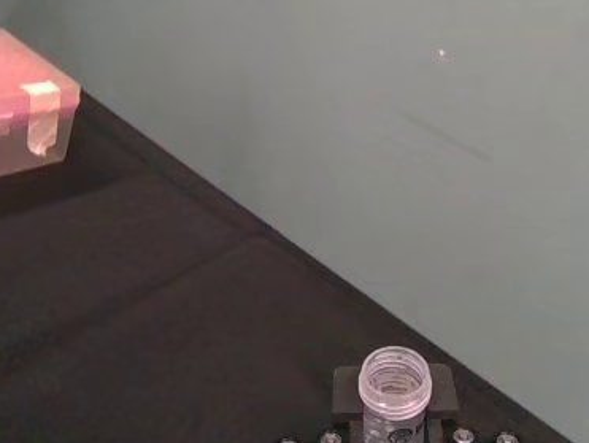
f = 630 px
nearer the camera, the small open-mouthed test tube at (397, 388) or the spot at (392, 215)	the small open-mouthed test tube at (397, 388)
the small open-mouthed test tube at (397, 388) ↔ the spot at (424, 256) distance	64.0 centimetres
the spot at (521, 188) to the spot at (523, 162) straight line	3.0 centimetres
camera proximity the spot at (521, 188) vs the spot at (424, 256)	the spot at (521, 188)
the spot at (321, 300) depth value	39.5 centimetres
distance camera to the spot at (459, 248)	74.6 centimetres
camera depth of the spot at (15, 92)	36.3 centimetres
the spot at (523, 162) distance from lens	66.3 centimetres
